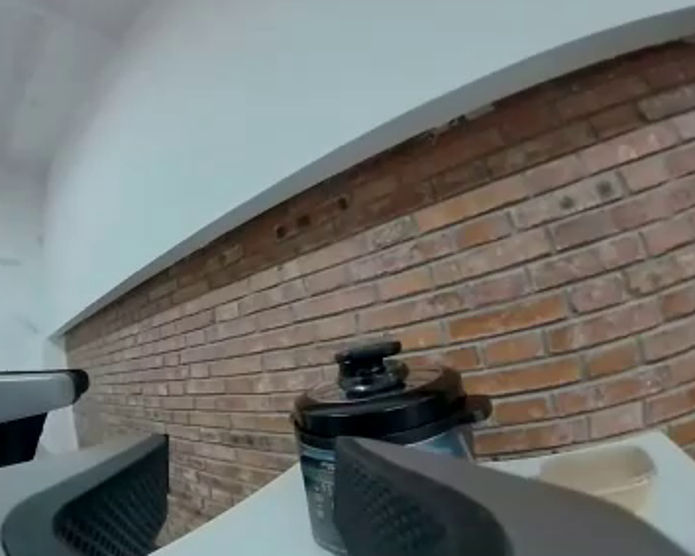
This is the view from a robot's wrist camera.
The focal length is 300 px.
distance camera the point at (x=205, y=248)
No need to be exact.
About 940 mm.
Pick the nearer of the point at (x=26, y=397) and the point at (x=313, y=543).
The point at (x=26, y=397).
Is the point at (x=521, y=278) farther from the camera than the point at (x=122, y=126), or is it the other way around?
The point at (x=122, y=126).
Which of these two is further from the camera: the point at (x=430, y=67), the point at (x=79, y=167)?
The point at (x=79, y=167).
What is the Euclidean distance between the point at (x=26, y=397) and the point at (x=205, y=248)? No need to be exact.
About 901 mm.
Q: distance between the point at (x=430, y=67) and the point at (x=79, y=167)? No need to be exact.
About 2014 mm.
